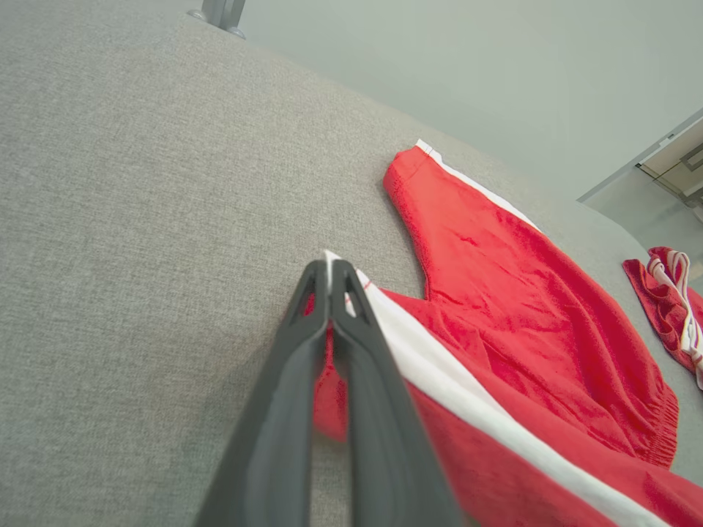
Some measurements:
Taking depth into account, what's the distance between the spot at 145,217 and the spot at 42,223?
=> Approximately 4.3 centimetres
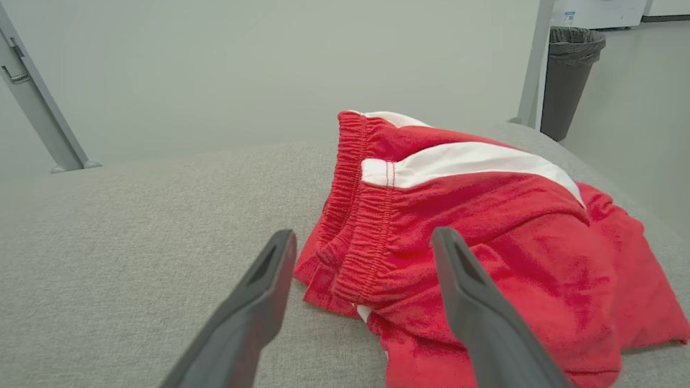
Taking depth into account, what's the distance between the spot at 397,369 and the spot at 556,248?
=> Approximately 9.9 centimetres
